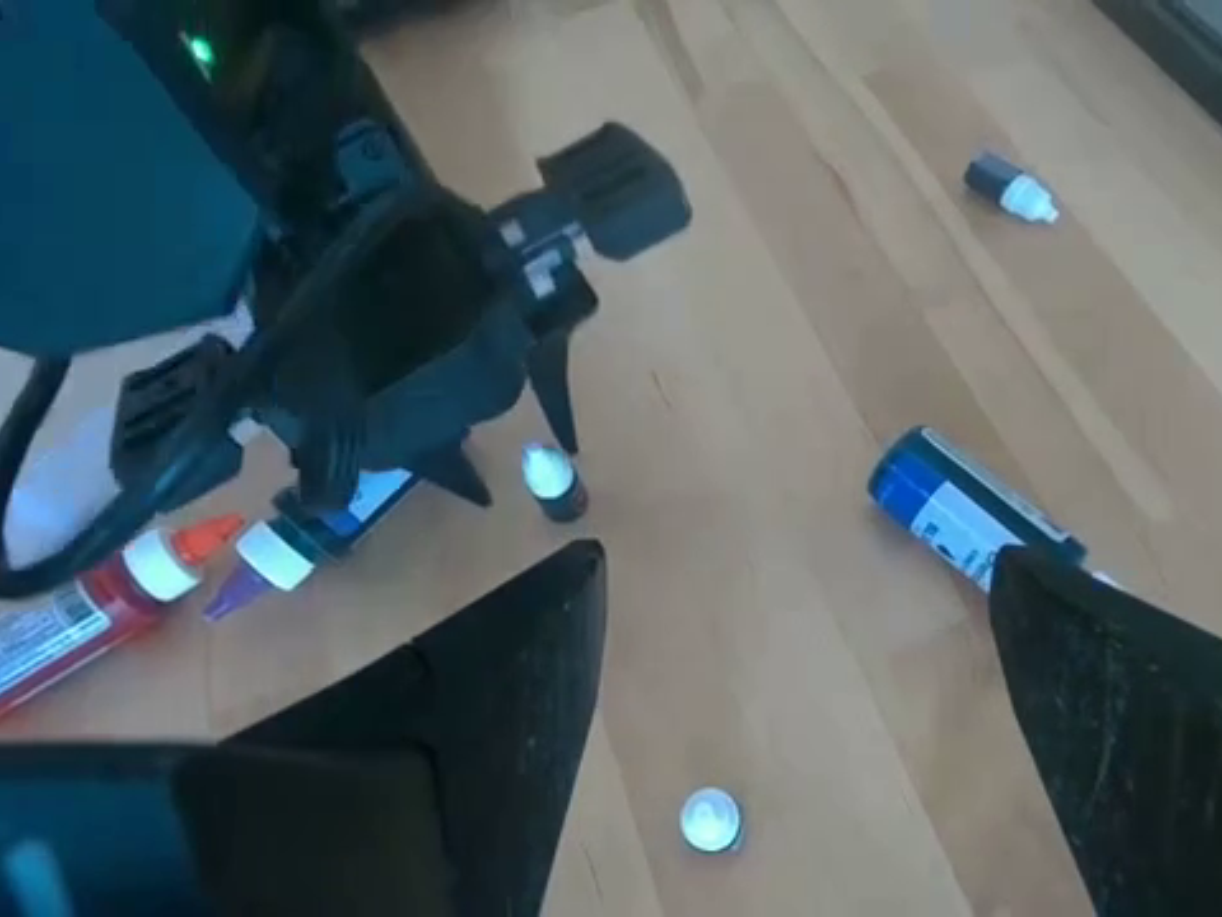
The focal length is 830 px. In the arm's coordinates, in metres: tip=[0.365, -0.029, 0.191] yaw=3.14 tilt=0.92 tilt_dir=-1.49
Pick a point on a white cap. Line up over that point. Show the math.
White cap: pixel (711, 816)
Going straight down, the gripper lands at: (816, 828)
Gap right in the picture: about -0.032 m
Gap up in the picture: about -0.001 m
Picture right, in the arm's axes = (cos(yaw), sin(yaw)) = (cos(3.14), sin(3.14)) = (-1.000, 0.002)
Picture up, in the arm's axes = (-sin(yaw), cos(yaw)) = (-0.002, -1.000)
Move = gap right * picture right + gap up * picture up = -0.032 * (-1.000, 0.002) + (-0.001) * (-0.002, -1.000) = (0.032, 0.001) m
Target = tip + move = (0.365, -0.029) + (0.032, 0.001) = (0.397, -0.028) m
Distance to move = sqrt(0.032^2 + 0.001^2) = 0.032 m
Lined up to begin with (within 0.02 m)? 0.032 >= 0.02, so no
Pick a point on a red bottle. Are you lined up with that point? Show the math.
Red bottle: pixel (21, 648)
Going straight down, the gripper lands at: (816, 828)
Gap right in the picture: about -0.288 m
Gap up in the picture: about 0.058 m
Picture right, in the arm's axes = (cos(yaw), sin(yaw)) = (cos(3.14), sin(3.14)) = (-1.000, 0.002)
Picture up, in the arm's axes = (-sin(yaw), cos(yaw)) = (-0.002, -1.000)
Move = gap right * picture right + gap up * picture up = -0.288 * (-1.000, 0.002) + 0.058 * (-0.002, -1.000) = (0.288, -0.059) m
Target = tip + move = (0.365, -0.029) + (0.288, -0.059) = (0.653, -0.088) m
Distance to move = sqrt(0.288^2 + (-0.059)^2) = 0.294 m
Lined up (within 0.02 m)? 0.294 >= 0.02, so no
